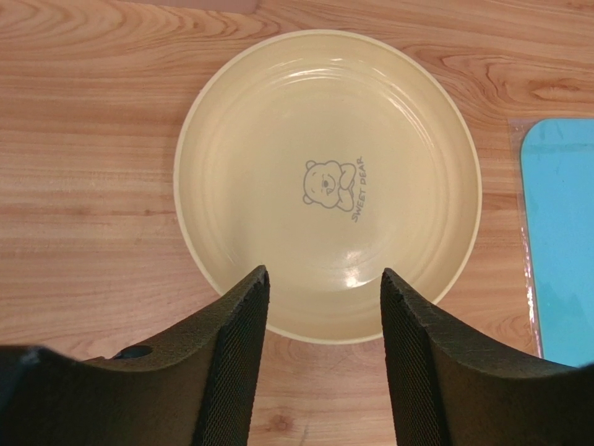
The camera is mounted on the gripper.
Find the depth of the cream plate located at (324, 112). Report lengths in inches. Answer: Maybe 11 inches.
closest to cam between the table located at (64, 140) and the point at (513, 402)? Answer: That's the point at (513, 402).
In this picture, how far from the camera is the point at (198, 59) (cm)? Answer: 27 centimeters from the camera.
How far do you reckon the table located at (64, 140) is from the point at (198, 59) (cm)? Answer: About 10 centimeters, straight-line.
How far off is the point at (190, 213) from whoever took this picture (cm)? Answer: 25 centimeters from the camera.
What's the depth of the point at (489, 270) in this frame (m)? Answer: Close to 0.29 meters.
